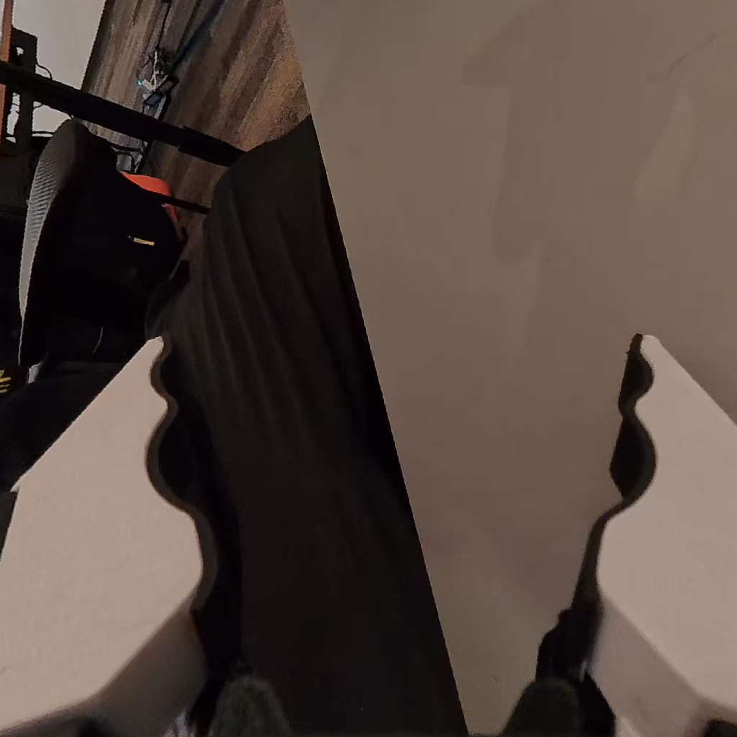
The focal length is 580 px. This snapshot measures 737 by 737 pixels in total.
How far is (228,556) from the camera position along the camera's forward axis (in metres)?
0.323

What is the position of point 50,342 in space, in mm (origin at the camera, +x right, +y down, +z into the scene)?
(-287, -22, 556)

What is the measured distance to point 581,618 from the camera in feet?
0.500

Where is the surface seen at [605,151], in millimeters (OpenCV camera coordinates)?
(71, -64, 169)

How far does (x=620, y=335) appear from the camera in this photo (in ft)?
0.516

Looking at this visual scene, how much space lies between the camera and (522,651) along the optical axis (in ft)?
0.556

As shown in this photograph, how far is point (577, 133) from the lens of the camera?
178 mm

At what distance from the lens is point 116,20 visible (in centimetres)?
471.7

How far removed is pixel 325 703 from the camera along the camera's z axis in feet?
0.826

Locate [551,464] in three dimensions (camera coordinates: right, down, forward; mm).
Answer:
(56, 29, 170)

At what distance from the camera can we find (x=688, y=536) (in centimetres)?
7.5

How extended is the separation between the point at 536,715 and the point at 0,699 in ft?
0.178

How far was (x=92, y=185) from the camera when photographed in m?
1.574
